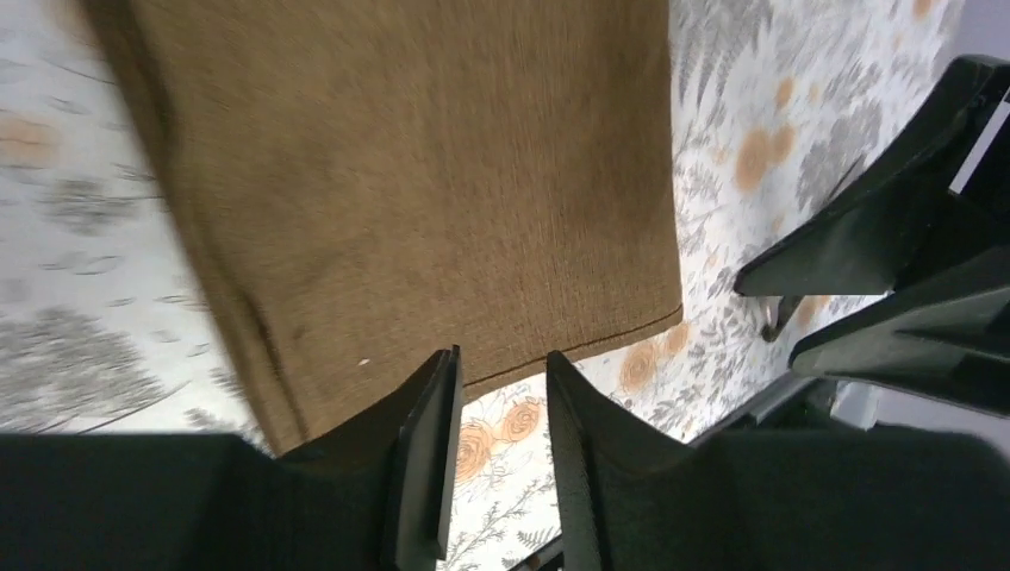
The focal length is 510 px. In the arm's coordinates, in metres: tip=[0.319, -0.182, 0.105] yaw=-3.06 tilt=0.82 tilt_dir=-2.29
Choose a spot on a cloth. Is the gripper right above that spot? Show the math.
Cloth: at (411, 159)
Where the gripper would land: (371, 277)
Gap right in the image ≈ 0.022 m
Gap up in the image ≈ 0.047 m
Image right, in the arm's axes = (cos(yaw), sin(yaw)) = (cos(-3.06), sin(-3.06)) = (-0.997, -0.082)
Image up, in the arm's axes = (-sin(yaw), cos(yaw)) = (0.082, -0.997)
Move = gap right × image right + gap up × image up = 0.022 × (-0.997, -0.082) + 0.047 × (0.082, -0.997) = (-0.018, -0.049) m
Goal = tip + move = (0.319, -0.182) + (-0.018, -0.049) = (0.301, -0.231) m
Distance to move = √((-0.018)² + (-0.049)²) = 0.052 m
Lined up (within 0.02 m)? 0.052 ≥ 0.02, so no
